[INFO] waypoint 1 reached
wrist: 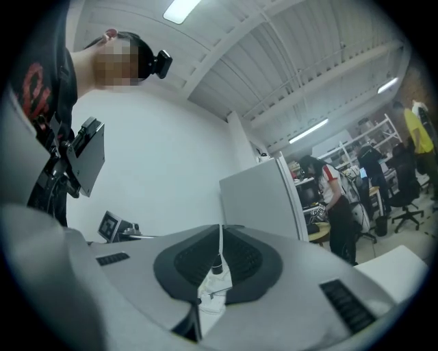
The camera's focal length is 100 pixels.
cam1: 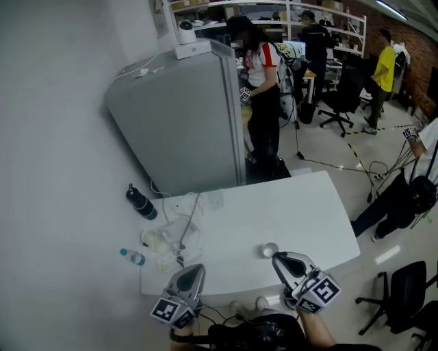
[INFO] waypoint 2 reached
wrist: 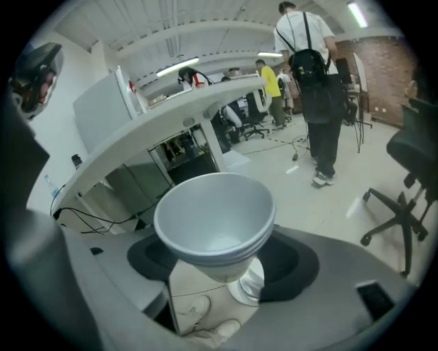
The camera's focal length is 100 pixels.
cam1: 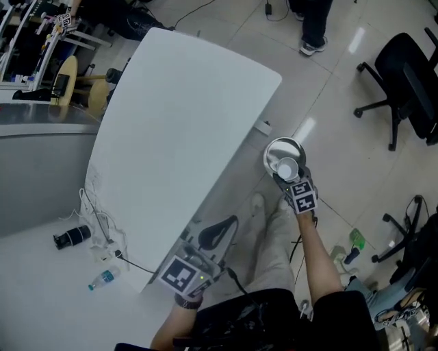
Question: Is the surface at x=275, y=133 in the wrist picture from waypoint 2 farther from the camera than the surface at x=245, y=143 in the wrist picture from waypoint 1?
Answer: Yes.

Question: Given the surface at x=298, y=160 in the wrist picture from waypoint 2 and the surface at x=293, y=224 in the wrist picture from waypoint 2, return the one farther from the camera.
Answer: The surface at x=298, y=160 in the wrist picture from waypoint 2.

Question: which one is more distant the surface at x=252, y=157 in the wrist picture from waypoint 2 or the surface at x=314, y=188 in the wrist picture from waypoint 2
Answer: The surface at x=252, y=157 in the wrist picture from waypoint 2.

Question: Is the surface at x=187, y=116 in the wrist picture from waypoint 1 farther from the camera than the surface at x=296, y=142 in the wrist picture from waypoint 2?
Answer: No.

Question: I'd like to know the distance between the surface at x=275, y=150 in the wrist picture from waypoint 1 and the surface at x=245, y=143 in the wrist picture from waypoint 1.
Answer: 2.4 m.

